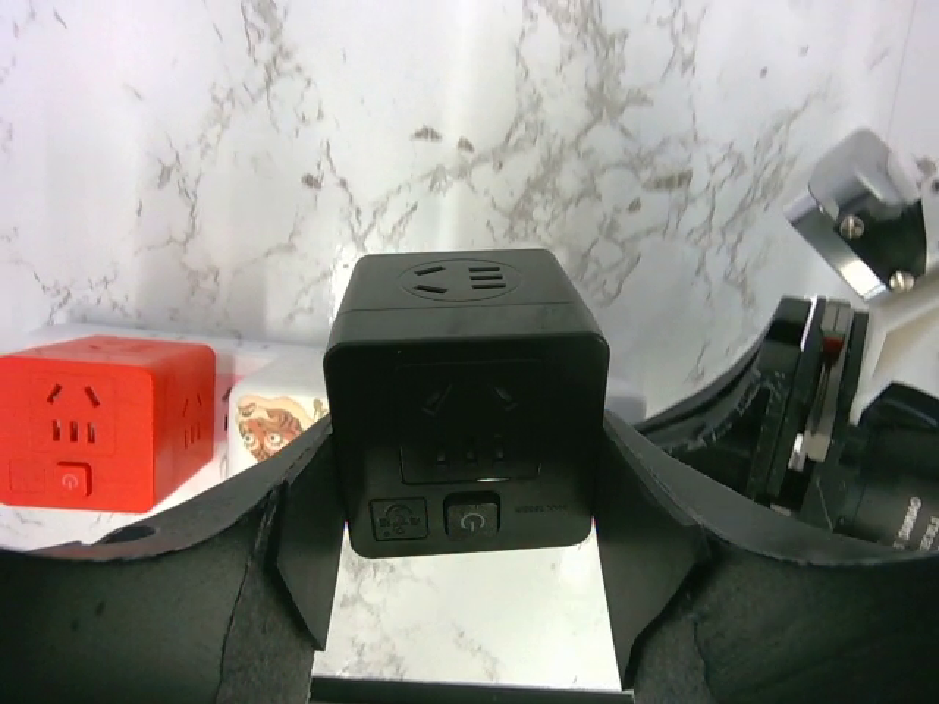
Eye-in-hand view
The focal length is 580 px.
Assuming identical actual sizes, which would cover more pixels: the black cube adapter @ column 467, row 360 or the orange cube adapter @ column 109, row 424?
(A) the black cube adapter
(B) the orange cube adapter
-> A
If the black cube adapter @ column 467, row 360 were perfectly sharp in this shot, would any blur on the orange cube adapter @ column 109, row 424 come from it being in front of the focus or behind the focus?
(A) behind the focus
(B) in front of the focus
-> A
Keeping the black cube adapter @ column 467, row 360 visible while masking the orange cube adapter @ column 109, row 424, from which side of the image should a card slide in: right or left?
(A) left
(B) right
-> A
